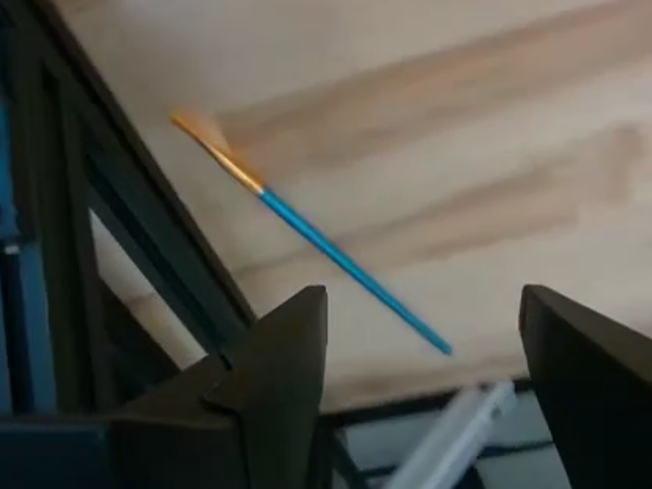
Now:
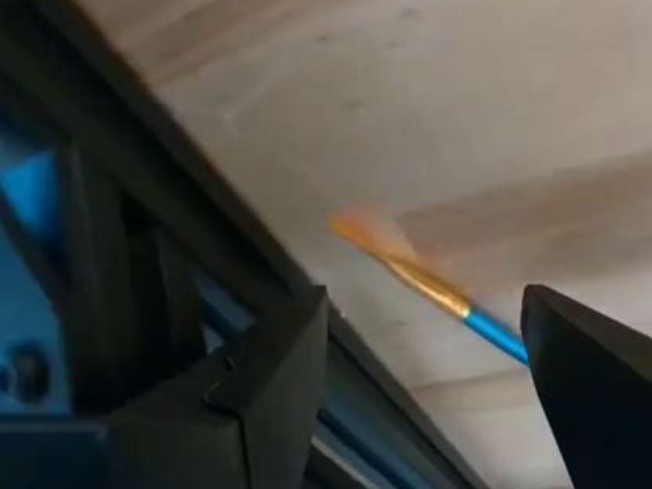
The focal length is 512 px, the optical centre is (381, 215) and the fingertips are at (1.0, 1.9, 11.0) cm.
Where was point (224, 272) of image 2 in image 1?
[105, 143]
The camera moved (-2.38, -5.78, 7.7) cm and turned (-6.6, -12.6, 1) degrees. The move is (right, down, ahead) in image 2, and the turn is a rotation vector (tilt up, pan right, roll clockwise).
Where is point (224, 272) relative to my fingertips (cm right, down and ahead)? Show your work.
Match in image 1: (105, 143)
Lens distortion: small
With the camera's turn undone = (105, 143) rotated by (6.6, 12.6, -1) degrees = (231, 94)
Parallax in y = 94 − 272 = -178 px
Pixels from centre = 94 − 215 = -121 px
Depth = (focal length × move down − pixels from centre × move ahead) / parallax = (512 × (-5.78) − (-121) × 7.7) / (-178) = (-2959.36 − (-931.7)) / (-178) = -2027.66 / (-178) = 11.4 cm
Right of the camera = (x − centre x) × depth / focal length = (224 − 381) × 11.4 / 512 = -3.5 cm
Down from the camera = (y − centre y) × depth / focal length = (272 − 215) × 11.4 / 512 = 1.3 cm
Offset = (right, down, depth) − fingertips = (-3.5, 1.3, 11.4) − (1.0, 1.9, 11.0) = (-4.5, -0.6, 0.4) cm
Between the fingers? maybe
